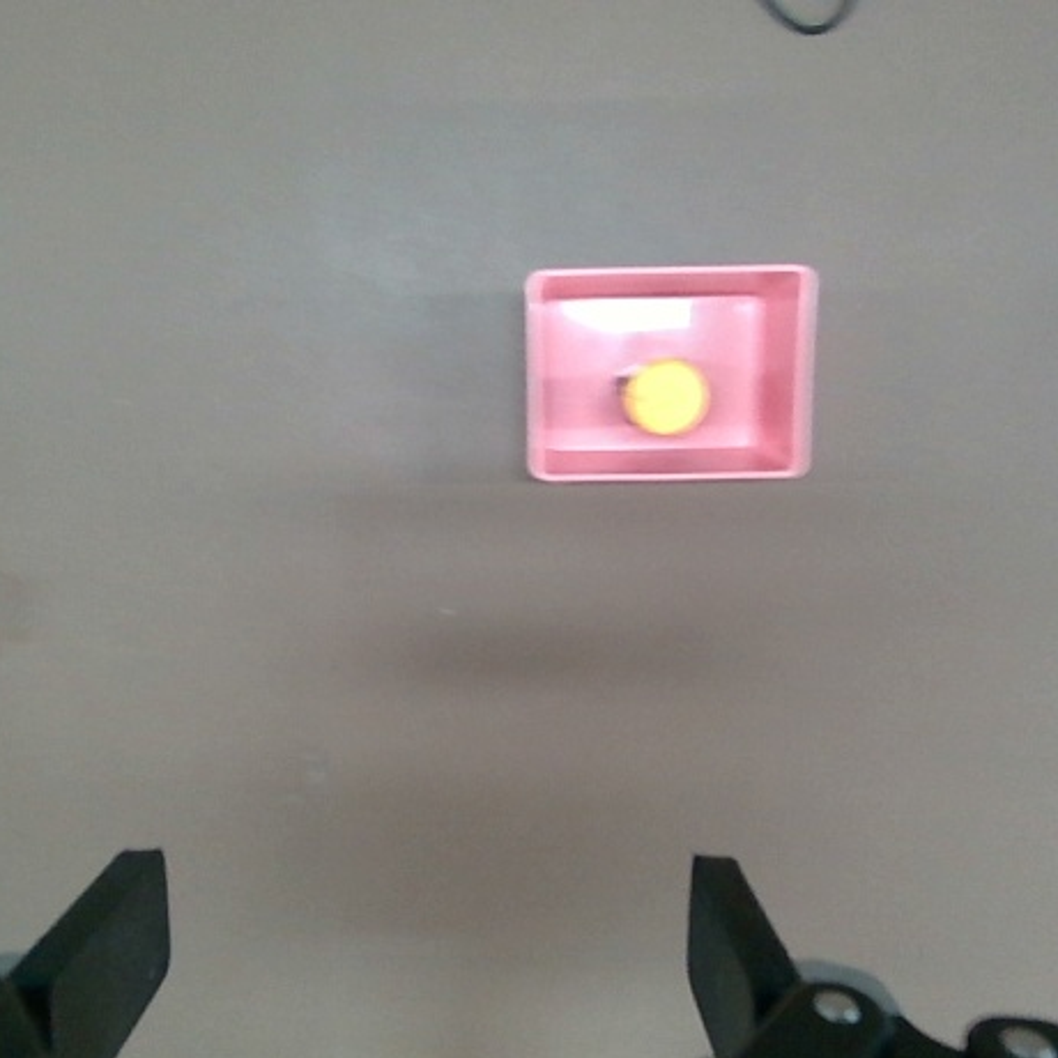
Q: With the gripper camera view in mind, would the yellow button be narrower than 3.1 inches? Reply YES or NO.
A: YES
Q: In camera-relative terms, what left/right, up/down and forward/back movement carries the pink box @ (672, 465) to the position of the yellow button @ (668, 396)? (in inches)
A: left 0.7, up 1.1, back 3.0
